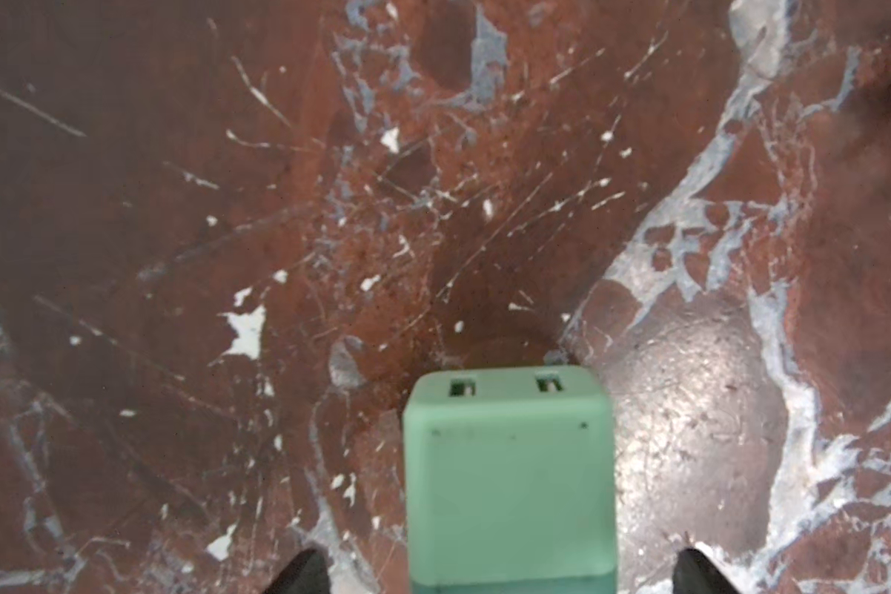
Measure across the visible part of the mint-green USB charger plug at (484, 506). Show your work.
Actual size: about 4.0 cm
Opposite edges: (406, 509), (615, 501)
Apparent size = sqrt((615 - 406)^2 + (509 - 501)^2) = 209 px
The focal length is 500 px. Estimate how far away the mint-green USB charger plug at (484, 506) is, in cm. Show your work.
Depth = focal length * actual size / apparent size = 500 * 4.0 / 209 = 9.6 cm
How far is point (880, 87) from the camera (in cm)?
11.1
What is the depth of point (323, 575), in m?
0.094
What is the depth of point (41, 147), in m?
0.105
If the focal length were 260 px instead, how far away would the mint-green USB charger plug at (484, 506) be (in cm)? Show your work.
Depth = focal length * actual size / apparent size = 260 * 4.0 / 209 = 5.0 cm
